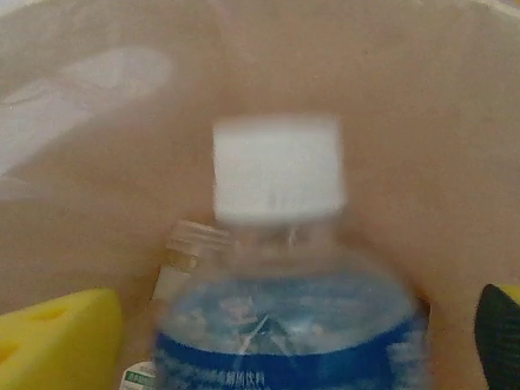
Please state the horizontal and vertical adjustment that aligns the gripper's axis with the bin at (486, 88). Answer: Right by 2.2 inches and up by 0.9 inches
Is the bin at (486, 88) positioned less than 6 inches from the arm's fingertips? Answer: Yes
